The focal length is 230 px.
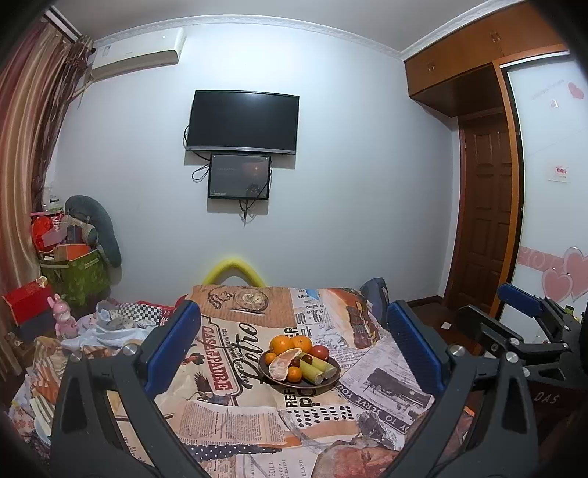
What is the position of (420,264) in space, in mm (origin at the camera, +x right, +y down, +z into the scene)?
(1200, 264, 1917)

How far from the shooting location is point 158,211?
1325mm

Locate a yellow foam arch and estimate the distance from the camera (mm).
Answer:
[233, 272], 1496 mm

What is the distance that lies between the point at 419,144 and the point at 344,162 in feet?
2.664

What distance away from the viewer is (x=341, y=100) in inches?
58.00

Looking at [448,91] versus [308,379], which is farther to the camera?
[448,91]

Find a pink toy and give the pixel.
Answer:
(64, 320)

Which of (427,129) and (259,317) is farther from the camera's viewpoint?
(427,129)

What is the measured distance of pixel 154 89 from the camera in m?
1.143

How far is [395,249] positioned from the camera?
1.805 m

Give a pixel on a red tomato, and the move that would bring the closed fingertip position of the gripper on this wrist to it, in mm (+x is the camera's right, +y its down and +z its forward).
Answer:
[321,352], offset (65, 254, 380)

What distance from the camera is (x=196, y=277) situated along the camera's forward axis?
1.463m

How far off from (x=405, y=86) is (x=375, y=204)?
1201 mm

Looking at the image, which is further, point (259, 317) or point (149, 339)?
point (259, 317)

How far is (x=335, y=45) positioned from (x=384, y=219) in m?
1.555

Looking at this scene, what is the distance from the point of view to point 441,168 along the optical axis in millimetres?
1796

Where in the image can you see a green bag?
(79,279)

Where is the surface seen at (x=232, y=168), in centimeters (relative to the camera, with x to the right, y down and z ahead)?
(-39.1, -42.8, 132.9)

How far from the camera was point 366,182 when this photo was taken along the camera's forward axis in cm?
163.0

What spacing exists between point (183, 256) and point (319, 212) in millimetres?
999

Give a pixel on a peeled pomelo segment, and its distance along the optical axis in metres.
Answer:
(281,364), 0.435 metres

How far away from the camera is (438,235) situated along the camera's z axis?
6.285 ft

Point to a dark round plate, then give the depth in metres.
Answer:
[333,372], 0.436 metres
